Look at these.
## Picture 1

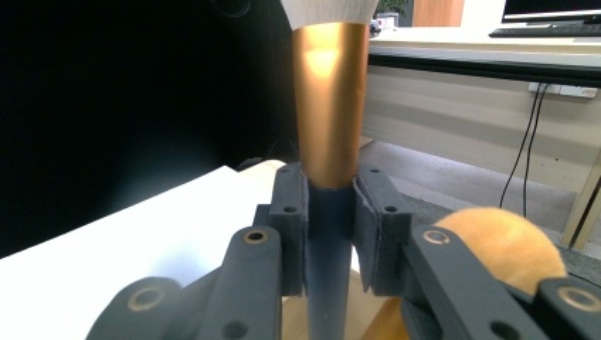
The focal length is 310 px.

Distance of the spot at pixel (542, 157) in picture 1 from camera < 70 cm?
no
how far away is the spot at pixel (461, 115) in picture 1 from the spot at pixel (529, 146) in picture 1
25.9 cm
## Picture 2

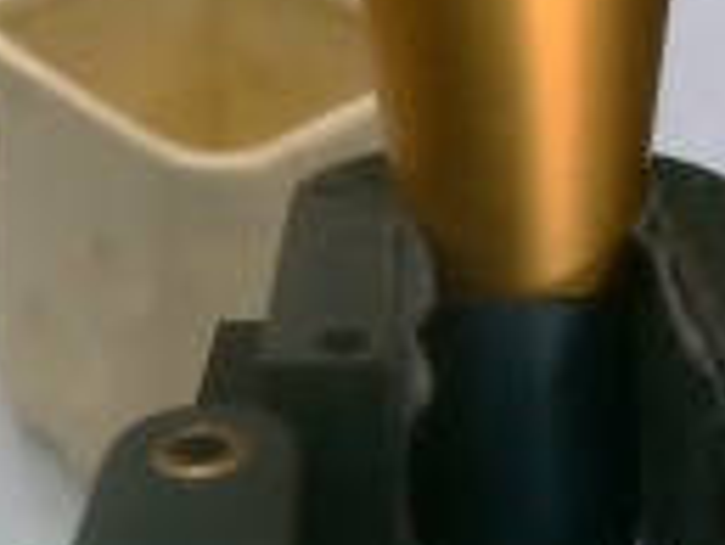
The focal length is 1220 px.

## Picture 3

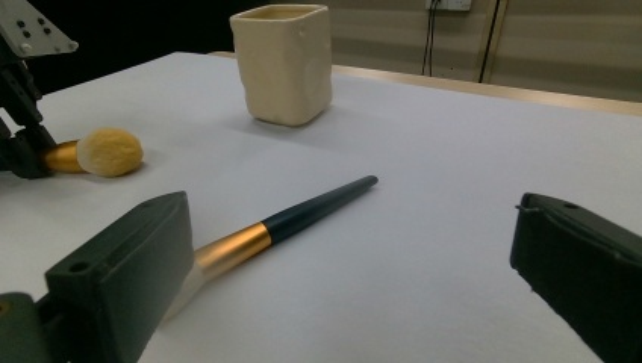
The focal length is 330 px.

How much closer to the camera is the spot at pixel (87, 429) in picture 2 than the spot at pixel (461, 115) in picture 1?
95.6 cm
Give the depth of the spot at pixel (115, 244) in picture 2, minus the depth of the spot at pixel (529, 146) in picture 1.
-86.3 cm
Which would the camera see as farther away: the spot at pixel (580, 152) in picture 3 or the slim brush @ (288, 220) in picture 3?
the spot at pixel (580, 152) in picture 3
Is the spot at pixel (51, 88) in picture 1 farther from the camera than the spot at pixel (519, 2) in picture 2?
yes
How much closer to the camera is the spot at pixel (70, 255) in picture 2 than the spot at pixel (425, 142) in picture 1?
115.3 cm
